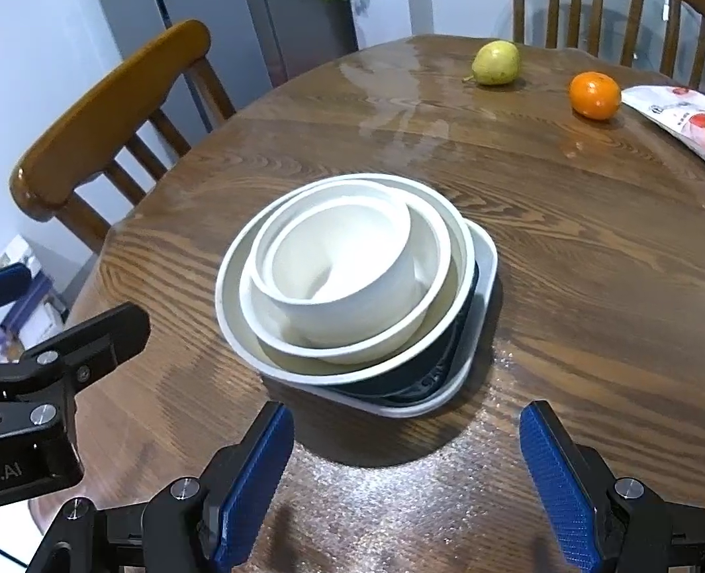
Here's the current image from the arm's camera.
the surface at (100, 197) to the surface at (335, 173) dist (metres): 1.558
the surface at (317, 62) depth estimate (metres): 1.307
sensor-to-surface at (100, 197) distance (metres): 1.484
